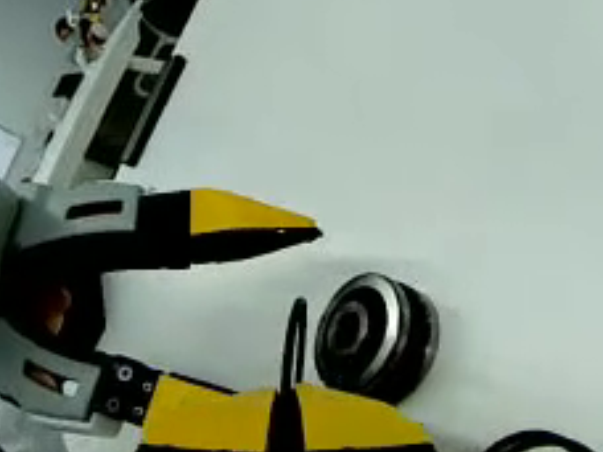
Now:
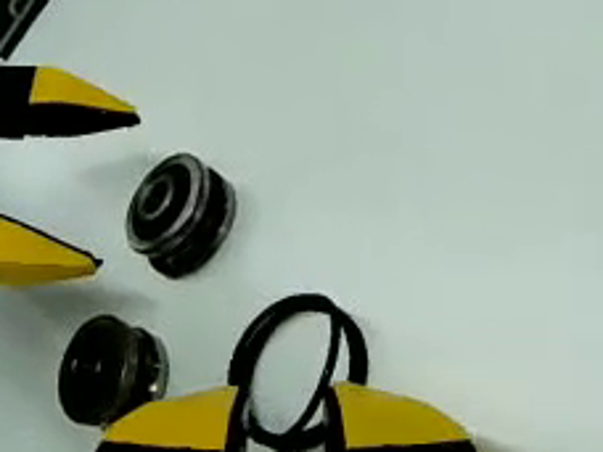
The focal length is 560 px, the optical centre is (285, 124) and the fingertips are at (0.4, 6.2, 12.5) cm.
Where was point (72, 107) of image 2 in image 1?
[241, 231]
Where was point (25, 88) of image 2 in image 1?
[182, 217]
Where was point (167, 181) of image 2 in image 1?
[358, 309]
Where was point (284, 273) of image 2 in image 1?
[505, 392]
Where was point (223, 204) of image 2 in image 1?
[426, 322]
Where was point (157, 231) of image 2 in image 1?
[356, 369]
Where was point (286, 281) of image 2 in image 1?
[512, 408]
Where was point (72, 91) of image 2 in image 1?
[238, 214]
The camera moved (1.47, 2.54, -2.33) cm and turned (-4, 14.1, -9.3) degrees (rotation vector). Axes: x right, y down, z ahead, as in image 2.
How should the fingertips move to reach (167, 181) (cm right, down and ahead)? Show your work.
Match in image 1: (358, 309)
Lens distortion: small
Without the rotation = (358, 309) rotated by (4, -14.1, 9.3) degrees = (193, 265)
Parallax in y = 265 - 181 = 84 px
Pixels from centre = 265 - 124 = 141 px
Depth = (focal length * move down - pixels from centre * move ahead) / parallax = (560 * 2.54 - 141 * (-2.33)) / 84 = (1422.4 - (-328.53)) / 84 = 1750.93 / 84 = 20.8 cm
Right of the camera = (x - centre x) * depth / focal length = (167 - 285) * 20.8 / 560 = -4.4 cm
Down from the camera = (y - centre y) * depth / focal length = (181 - 124) * 20.8 / 560 = 2.1 cm
Offset = (right, down, depth) - fingertips = (-4.4, 2.1, 20.8) - (0.4, 6.2, 12.5) = (-4.8, -4.1, 8.3) cm
Between the fingers? no
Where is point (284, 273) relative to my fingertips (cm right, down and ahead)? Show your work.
Match in image 1: (505, 392)
Lens distortion: too large to triangulate
Depth by eye ≈ 17.1 cm
Right of the camera ≈ 0.0 cm
Down from the camera ≈ 4.7 cm
Offset = (right, down, depth) - fingertips = (0.0, 4.7, 17.1) - (0.4, 6.2, 12.5) = (-0.4, -1.5, 4.6) cm
Between the fingers? no
